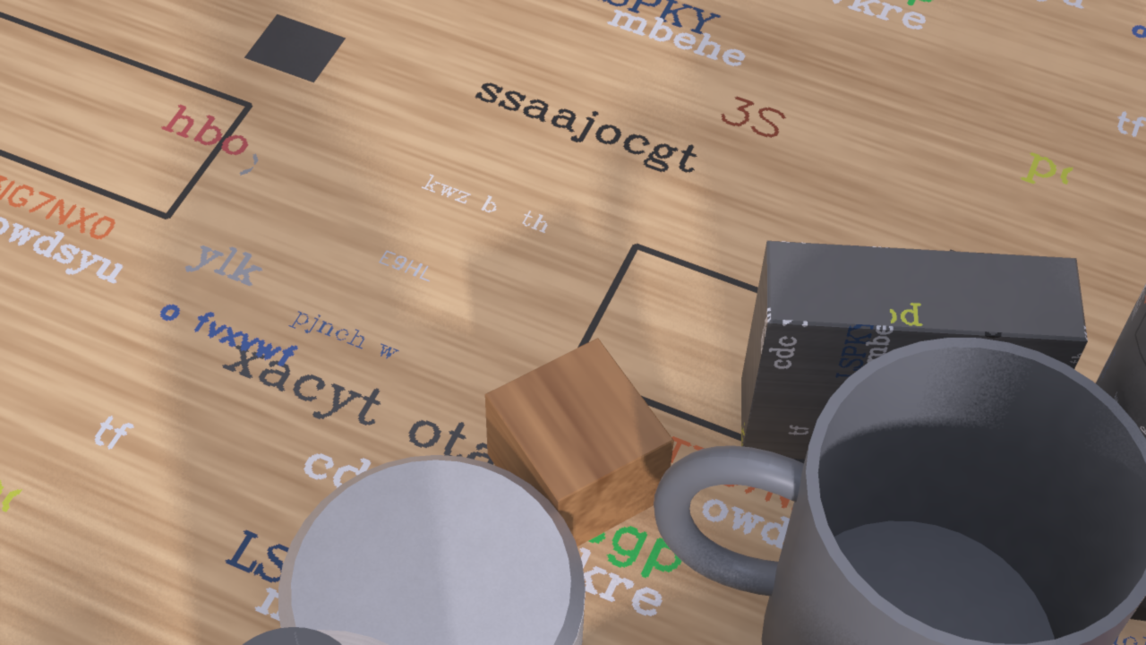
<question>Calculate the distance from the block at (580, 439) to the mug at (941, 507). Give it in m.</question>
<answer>About 0.110 m.</answer>
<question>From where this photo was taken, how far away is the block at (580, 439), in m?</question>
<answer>About 0.498 m.</answer>
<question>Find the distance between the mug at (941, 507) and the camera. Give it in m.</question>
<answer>About 0.511 m.</answer>
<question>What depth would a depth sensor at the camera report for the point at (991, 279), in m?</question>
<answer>About 0.485 m.</answer>
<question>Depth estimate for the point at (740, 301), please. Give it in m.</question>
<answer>About 0.571 m.</answer>
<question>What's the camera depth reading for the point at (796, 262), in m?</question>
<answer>About 0.487 m.</answer>
